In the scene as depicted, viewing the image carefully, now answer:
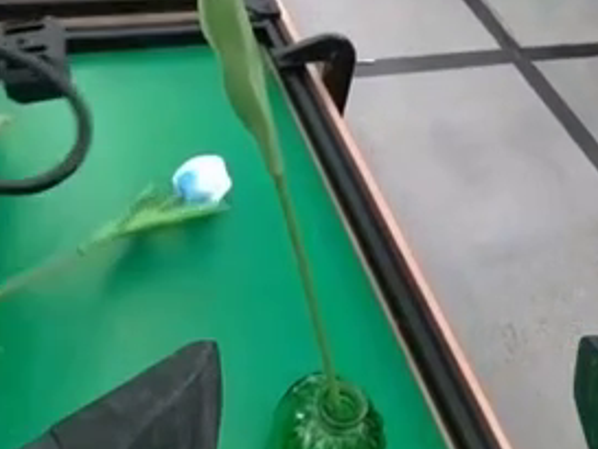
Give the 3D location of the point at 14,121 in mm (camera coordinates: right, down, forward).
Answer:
(-224, -81, 569)

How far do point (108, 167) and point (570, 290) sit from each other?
4.479 ft

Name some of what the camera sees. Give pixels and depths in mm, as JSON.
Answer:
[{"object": "green vase", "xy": [323, 443], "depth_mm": 377}]

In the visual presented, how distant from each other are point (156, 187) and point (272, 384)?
18.3 centimetres

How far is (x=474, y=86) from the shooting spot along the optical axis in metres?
2.101

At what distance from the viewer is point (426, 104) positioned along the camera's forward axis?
2013 mm

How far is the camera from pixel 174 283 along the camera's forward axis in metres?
0.497

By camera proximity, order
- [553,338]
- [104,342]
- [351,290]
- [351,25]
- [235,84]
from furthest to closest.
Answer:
[351,25] → [553,338] → [351,290] → [104,342] → [235,84]

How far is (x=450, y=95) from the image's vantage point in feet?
6.754

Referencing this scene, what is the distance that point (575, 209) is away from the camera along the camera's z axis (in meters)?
1.835

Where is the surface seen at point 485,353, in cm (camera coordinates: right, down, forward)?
(40.0, 27.7, 150.1)

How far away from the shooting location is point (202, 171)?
52.4 centimetres

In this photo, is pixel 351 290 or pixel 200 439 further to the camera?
pixel 351 290

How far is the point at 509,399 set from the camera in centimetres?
143.8

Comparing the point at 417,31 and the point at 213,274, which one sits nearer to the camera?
the point at 213,274

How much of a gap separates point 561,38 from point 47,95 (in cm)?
225.9

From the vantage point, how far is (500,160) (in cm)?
190.9

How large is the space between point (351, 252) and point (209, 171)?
122mm
